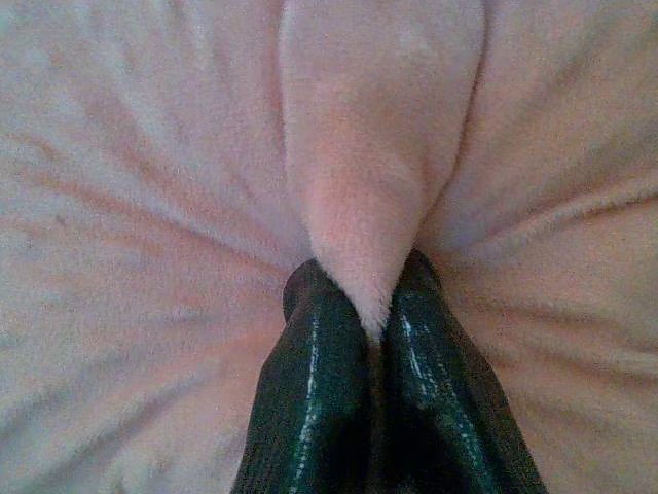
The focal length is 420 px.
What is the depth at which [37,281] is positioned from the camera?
0.351ft

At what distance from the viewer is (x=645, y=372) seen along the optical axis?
0.091 m

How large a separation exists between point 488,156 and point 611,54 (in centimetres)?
3.4

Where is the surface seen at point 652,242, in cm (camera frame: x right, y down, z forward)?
(7.3, 0.0, 9.3)

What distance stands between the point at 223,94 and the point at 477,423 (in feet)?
0.285

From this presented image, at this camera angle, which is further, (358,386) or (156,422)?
(156,422)

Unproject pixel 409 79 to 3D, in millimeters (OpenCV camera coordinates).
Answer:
(17, -35, 88)

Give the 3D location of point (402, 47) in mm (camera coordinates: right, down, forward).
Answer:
(16, -42, 88)

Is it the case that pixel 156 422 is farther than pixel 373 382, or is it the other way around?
pixel 156 422

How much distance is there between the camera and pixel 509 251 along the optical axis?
98mm

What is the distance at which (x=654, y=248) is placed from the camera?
0.093 m

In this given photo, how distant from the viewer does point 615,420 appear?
3.53 inches

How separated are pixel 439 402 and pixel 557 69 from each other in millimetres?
77

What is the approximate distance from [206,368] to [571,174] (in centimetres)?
9.7

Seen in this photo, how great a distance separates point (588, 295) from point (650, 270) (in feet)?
0.048

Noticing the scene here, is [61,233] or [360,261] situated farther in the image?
[61,233]

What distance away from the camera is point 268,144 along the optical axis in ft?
0.318

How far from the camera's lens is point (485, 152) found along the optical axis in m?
0.093

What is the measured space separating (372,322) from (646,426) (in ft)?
0.227

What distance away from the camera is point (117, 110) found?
0.356 feet

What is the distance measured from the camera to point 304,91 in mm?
89
